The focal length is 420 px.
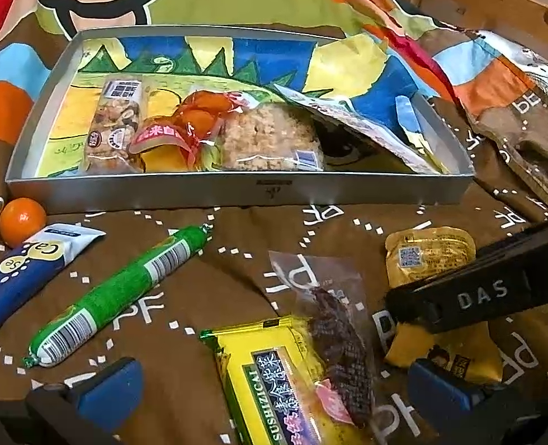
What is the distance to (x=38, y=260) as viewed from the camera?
0.656 ft

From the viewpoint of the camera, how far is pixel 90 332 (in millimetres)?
183

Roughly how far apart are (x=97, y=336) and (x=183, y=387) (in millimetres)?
54

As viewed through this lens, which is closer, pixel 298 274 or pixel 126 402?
pixel 126 402

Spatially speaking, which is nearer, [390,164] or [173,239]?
[173,239]

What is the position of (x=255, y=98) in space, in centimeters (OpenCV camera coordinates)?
(-1.6, -10.9, 35.2)

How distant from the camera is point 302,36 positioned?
454mm

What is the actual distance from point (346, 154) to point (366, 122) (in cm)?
4.6

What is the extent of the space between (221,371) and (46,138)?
0.26 m

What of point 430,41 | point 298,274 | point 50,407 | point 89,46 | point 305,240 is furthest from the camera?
point 430,41

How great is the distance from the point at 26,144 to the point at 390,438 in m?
0.31

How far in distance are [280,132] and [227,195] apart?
0.267 feet

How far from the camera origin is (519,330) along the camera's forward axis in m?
0.21

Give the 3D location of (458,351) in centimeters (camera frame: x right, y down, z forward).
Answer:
(8.6, 5.8, 17.3)

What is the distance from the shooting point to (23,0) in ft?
1.21

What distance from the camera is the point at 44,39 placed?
372mm

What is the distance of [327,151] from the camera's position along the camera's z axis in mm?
354

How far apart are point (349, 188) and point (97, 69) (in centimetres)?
30.4

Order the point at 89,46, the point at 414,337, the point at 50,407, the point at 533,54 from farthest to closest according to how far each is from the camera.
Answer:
1. the point at 533,54
2. the point at 89,46
3. the point at 414,337
4. the point at 50,407

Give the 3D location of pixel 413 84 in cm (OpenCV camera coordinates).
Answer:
(14.6, -14.8, 40.5)

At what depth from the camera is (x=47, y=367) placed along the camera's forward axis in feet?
0.53

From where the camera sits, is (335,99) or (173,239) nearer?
(173,239)

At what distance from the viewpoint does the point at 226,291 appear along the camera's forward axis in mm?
228
